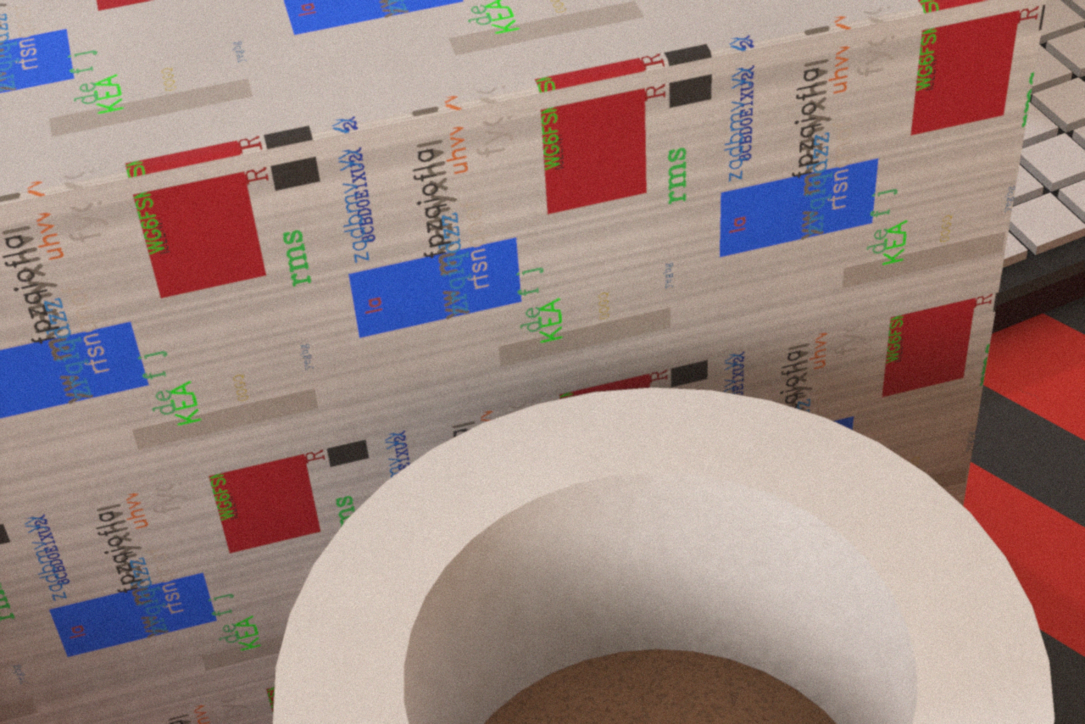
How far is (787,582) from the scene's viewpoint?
1.017 ft

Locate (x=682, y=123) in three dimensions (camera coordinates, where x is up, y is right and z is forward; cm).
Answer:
(3.9, 2.3, 30.1)

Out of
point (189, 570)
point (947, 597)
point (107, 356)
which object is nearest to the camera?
point (947, 597)

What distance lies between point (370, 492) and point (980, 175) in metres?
0.12

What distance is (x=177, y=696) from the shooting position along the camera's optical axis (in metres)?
0.37

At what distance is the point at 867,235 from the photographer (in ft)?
1.08

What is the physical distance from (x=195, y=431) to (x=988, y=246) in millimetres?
147

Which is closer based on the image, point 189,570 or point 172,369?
point 172,369

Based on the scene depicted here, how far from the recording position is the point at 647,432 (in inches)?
12.15

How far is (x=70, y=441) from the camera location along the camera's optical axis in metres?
0.31

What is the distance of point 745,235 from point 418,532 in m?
0.08

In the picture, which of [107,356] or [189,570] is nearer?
[107,356]

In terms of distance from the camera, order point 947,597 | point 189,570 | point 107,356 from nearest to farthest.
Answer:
point 947,597 → point 107,356 → point 189,570

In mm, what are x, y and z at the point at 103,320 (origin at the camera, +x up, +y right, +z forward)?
(7, -70, 297)

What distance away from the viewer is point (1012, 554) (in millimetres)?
433

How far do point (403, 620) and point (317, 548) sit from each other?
68 mm

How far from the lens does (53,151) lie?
284 mm

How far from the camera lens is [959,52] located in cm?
30.7

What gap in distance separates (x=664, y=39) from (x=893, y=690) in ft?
0.36

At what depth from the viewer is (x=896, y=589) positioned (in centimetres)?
28.3

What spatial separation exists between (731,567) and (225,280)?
0.320 feet

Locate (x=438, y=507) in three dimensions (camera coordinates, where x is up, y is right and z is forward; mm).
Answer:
(-23, -17, 299)

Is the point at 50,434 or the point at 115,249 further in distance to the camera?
the point at 50,434
